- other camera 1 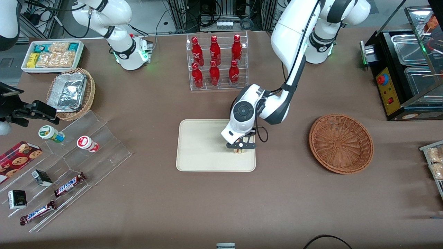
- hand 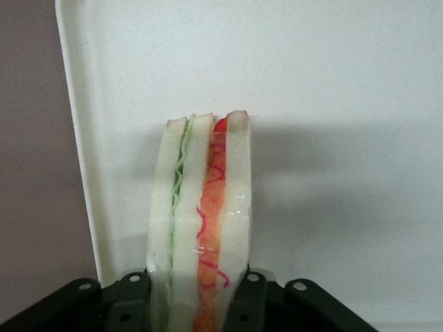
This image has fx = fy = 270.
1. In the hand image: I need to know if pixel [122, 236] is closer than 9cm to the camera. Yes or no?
No.
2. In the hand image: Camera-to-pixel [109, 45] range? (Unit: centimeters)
15cm.
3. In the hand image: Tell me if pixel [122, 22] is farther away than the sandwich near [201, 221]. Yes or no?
Yes.
